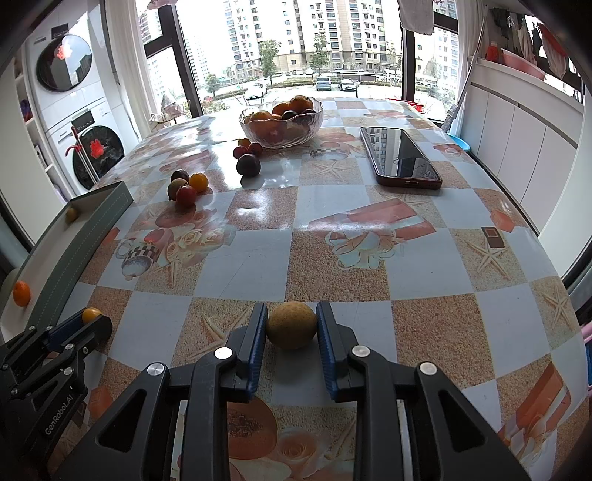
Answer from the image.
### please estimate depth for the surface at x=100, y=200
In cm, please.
26.9 cm.

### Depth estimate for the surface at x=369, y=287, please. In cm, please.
13.7 cm.

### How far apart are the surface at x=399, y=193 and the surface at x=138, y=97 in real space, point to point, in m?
2.017 m.

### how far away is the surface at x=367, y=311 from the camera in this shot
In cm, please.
12.6 cm.

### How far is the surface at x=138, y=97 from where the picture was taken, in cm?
118.0 cm.

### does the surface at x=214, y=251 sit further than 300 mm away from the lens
No.

